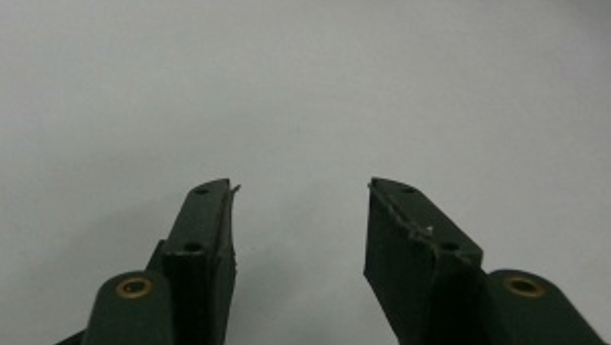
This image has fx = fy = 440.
When you look at this photo, can you tell me which of the two, the surface at (x=130, y=167) or the surface at (x=504, y=293), is positioned farther away from the camera that took it? Tell me briefly.
The surface at (x=130, y=167) is further away.
When you look at this photo, can you tell me which of the two, the surface at (x=273, y=23) or the surface at (x=536, y=293), is positioned farther away from the camera that took it? Tell me briefly.
The surface at (x=273, y=23) is further away.
When you look at this photo, can you tell me which of the two, the surface at (x=68, y=84) or the surface at (x=591, y=39), is positioned farther away from the camera that took it? Tell me briefly.
The surface at (x=591, y=39) is further away.
What depth does the camera see the surface at (x=96, y=92) at? Round it. Tell me briefly.
0.14 m.
I'd like to know the distance between the surface at (x=68, y=84) and the surface at (x=130, y=167). Round it. Tell me briefly.
Looks like 0.04 m.
